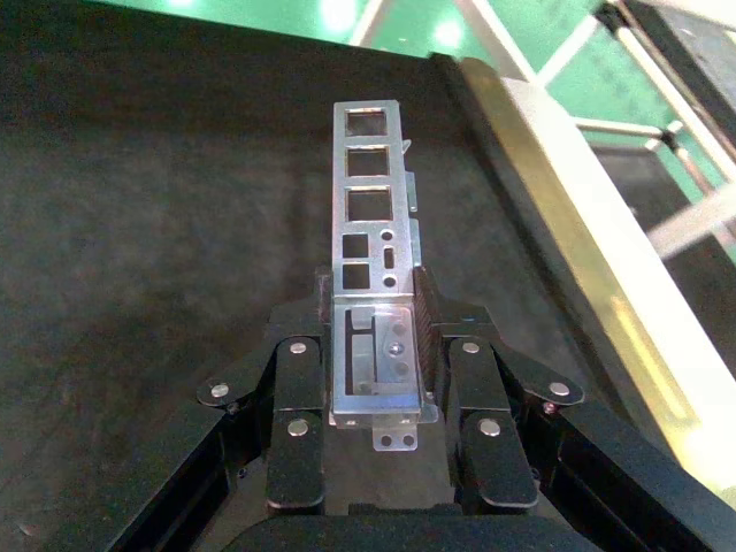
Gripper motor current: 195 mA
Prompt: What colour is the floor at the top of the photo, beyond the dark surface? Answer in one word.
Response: Green

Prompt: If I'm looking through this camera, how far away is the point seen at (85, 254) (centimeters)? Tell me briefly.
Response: Maybe 18.4 centimeters.

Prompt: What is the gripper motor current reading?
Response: 195 mA

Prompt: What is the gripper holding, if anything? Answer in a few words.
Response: A silver metal plate with cutouts

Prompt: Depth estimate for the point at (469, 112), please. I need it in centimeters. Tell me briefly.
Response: About 37.5 centimeters from the camera.

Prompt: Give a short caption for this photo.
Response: Robot gripper holding a metal bracket

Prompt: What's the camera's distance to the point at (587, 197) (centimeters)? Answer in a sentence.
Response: It's 45.7 centimeters away.

